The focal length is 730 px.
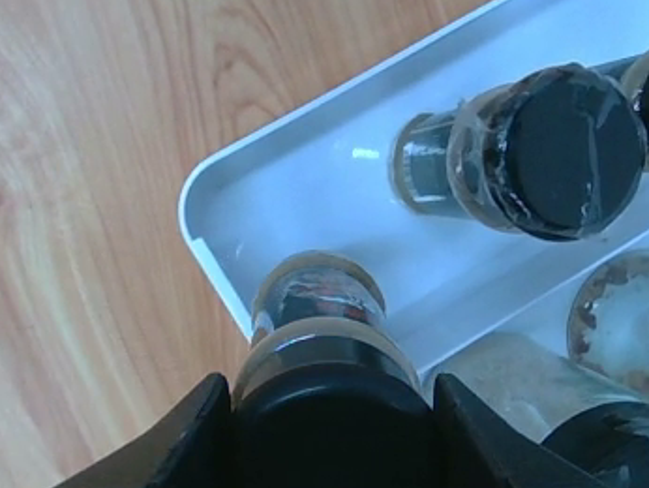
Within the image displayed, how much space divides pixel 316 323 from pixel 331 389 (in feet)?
0.100

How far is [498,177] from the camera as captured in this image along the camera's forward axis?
0.171 meters

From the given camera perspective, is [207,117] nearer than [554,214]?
No

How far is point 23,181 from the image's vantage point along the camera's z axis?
0.831 ft

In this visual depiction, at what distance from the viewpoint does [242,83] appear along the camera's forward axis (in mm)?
263

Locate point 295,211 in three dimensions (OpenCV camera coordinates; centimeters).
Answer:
(-1.0, -1.2, 26.8)

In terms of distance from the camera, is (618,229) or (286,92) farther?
(618,229)

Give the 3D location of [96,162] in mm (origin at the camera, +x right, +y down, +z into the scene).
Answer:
(-79, -28, 257)

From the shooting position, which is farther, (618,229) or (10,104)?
(618,229)

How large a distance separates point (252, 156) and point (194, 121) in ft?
0.083

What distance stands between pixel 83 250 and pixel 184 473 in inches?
7.02

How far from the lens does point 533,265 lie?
284mm

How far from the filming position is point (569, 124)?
6.68 inches

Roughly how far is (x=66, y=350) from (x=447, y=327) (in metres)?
0.140

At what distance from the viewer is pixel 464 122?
194 mm

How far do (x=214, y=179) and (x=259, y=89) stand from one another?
1.58 inches

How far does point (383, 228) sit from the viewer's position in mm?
274

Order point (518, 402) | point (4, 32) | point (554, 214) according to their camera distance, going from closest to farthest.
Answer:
point (554, 214) < point (518, 402) < point (4, 32)

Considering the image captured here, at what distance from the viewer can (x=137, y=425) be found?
269mm

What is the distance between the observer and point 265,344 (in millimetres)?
146

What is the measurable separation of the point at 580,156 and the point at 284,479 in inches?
4.08

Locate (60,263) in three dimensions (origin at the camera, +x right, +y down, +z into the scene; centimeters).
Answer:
(-9.3, 0.7, 25.8)

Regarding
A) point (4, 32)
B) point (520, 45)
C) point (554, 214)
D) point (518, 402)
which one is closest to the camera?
point (554, 214)
